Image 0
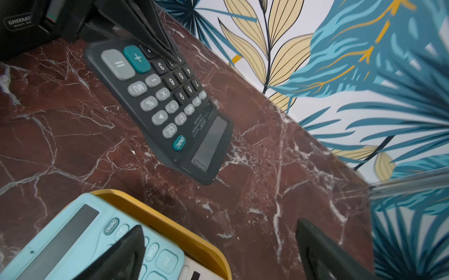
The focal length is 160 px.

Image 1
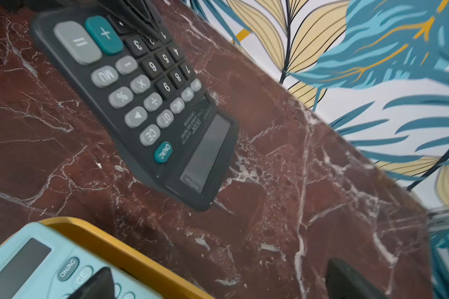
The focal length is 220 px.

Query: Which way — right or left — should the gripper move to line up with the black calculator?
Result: left
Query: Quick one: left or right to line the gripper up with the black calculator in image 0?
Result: left
